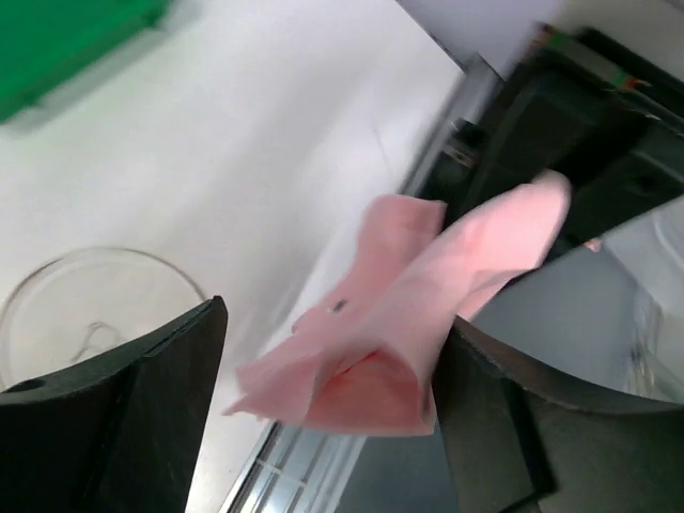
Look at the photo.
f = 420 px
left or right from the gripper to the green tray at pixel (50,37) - left
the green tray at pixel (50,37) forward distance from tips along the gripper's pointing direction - 321 mm
